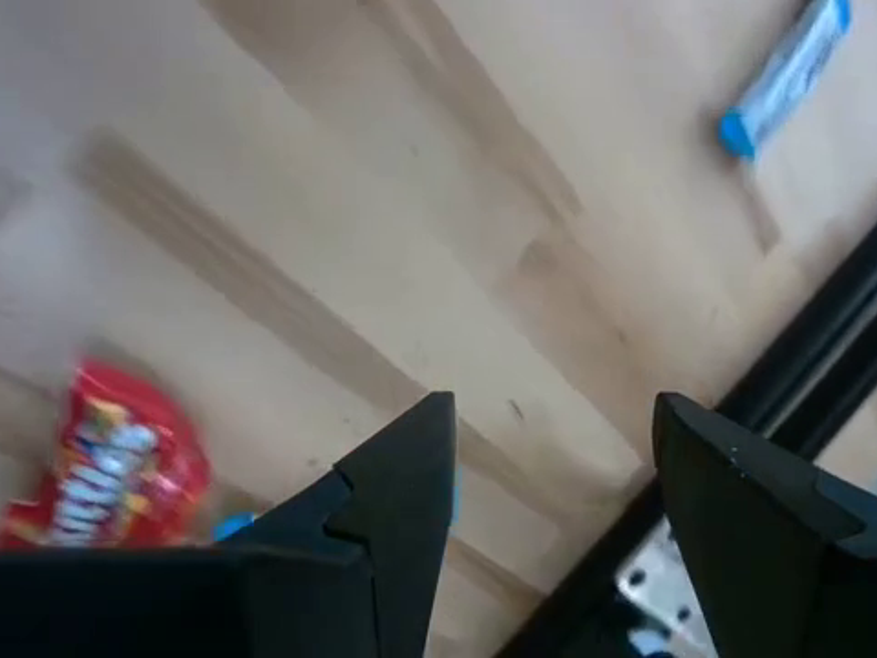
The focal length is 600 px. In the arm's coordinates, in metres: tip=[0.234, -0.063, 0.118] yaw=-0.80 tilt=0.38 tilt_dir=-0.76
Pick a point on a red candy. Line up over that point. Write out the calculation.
Red candy: at (125, 483)
Spot straight below the gripper: (414, 265)
Offset right in the image ≈ -0.099 m
Offset up in the image ≈ -0.052 m
Image right, in the arm's axes = (cos(yaw), sin(yaw)) = (cos(-0.80), sin(-0.80)) = (0.697, -0.717)
Image up, in the arm's axes = (-sin(yaw), cos(yaw)) = (0.717, 0.697)
Move = offset right × image right + offset up × image up = -0.099 × (0.697, -0.717) + (-0.052) × (0.717, 0.697) = (-0.106, 0.035) m
New position = tip + move = (0.234, -0.063) + (-0.106, 0.035) = (0.128, -0.028) m
Distance to move = √((-0.106)² + 0.035²) = 0.112 m
Already lined up (within 0.02 m)? 0.112 ≥ 0.02, so no
